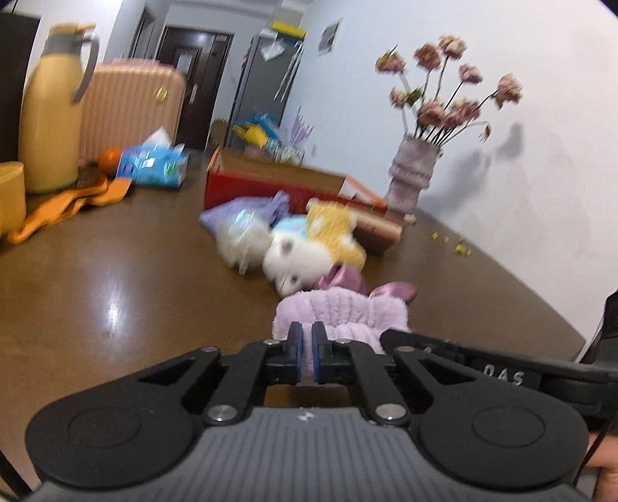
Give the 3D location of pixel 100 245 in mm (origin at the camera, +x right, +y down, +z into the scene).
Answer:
(-244, -15, 275)

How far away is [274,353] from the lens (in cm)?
9.9

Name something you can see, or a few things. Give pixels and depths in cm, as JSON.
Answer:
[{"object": "fluffy lilac headband", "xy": [340, 313], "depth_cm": 17.1}, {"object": "lilac pouch", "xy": [265, 206], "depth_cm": 40.7}, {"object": "white plush animal", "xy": [293, 258], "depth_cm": 28.9}, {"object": "open red cardboard box", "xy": [270, 181], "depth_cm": 44.0}, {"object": "yellow-and-white plush", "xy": [336, 228], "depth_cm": 33.5}, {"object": "orange strap", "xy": [65, 204], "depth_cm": 30.1}]

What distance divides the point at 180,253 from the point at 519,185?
851 millimetres

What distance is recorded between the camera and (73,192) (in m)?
0.334

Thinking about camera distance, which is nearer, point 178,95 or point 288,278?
point 288,278

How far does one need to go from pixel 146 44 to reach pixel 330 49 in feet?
9.127

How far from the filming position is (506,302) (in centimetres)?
46.6

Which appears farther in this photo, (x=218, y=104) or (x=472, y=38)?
(x=218, y=104)

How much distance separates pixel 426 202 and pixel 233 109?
8.395 feet

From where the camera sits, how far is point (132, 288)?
0.776 ft

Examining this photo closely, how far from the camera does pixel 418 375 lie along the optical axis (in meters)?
0.074

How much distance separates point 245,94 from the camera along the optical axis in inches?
104.45

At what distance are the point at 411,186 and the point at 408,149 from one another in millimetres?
112

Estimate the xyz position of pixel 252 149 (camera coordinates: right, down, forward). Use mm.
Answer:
(-543, -1070, 2678)

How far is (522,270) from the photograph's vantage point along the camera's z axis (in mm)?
635

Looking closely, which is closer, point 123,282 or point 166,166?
point 123,282

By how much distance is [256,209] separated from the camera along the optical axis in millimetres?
389
